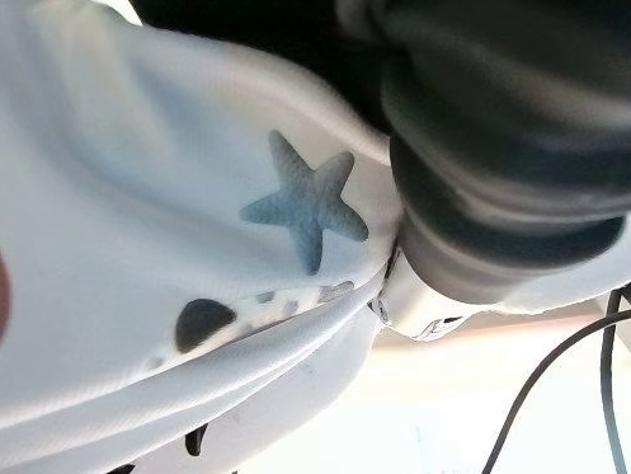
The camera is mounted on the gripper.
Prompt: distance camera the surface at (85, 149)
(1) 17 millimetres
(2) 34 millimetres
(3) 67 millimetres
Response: 3

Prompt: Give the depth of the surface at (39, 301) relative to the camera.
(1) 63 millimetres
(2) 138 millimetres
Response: 1

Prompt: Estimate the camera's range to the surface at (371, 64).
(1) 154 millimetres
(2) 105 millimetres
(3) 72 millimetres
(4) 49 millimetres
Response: 3

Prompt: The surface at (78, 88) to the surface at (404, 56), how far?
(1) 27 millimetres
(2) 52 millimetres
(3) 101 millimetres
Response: 2

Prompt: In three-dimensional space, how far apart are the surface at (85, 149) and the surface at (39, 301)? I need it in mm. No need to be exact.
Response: 25 millimetres

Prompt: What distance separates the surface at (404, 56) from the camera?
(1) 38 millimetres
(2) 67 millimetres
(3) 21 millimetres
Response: 2

